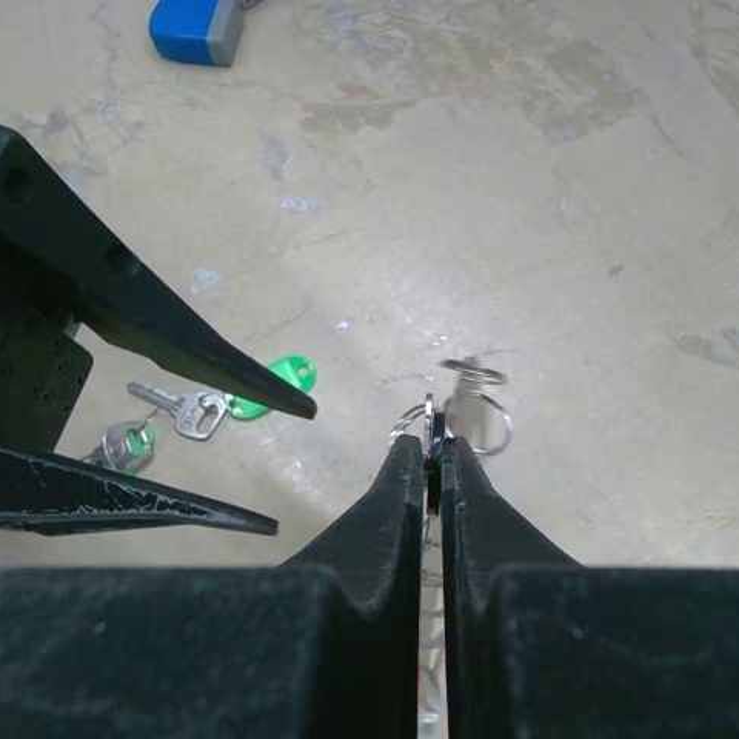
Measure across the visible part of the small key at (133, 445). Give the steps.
Real span ≈ 2.6 cm
Endpoints: (103, 438), (153, 451)
Span in pixels = √((153 - 103)² + (451 - 438)²) = 52 px
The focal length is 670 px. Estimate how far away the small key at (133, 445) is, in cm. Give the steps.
Depth = focal length · real span / span in pixels = 670 · 2.6 / 52 = 33.5 cm
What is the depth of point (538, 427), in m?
0.344
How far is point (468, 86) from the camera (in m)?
0.435
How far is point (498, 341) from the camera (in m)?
0.362
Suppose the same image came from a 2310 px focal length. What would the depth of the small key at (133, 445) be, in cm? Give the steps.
Depth = focal length · real span / span in pixels = 2310 · 2.6 / 52 = 115.5 cm
